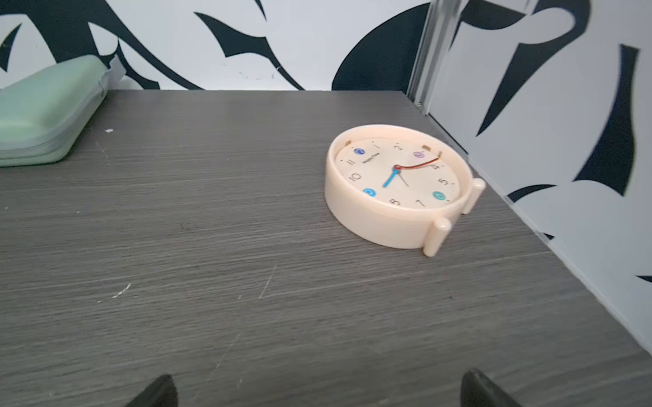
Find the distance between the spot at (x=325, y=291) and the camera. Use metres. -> Roughly 0.198 metres
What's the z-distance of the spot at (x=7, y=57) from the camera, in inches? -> Roughly 14.5 inches
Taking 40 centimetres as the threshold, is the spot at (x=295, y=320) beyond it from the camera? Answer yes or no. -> No
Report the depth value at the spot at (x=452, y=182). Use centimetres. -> Roughly 24.9 centimetres
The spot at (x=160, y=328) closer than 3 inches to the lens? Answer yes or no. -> No
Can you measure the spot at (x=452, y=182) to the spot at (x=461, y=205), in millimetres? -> Roughly 35 millimetres
